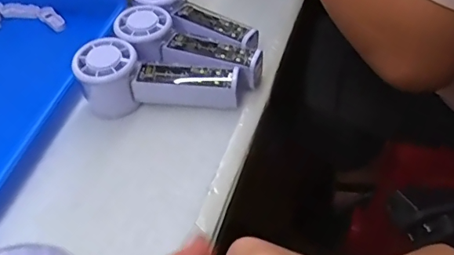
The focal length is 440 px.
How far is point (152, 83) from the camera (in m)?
0.41
